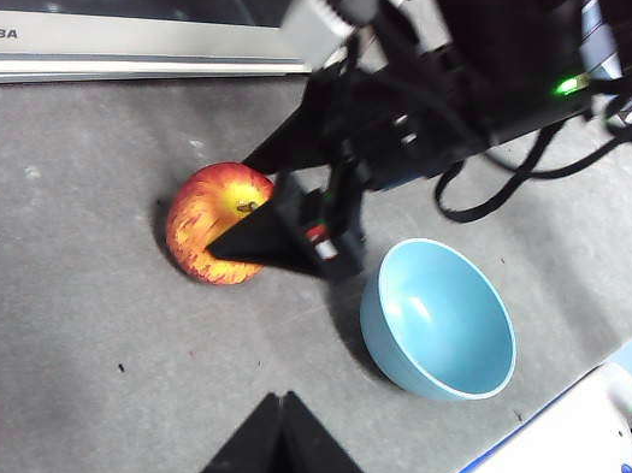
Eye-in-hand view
Prompt: Suppose the apple gets flicked horizontally so it crosses the whole picture before leaving. Does it go left or right?
Response: right

Prompt: Which way should a virtual pan shift the view, right or left, so that the apple drifts toward the edge?
Response: right

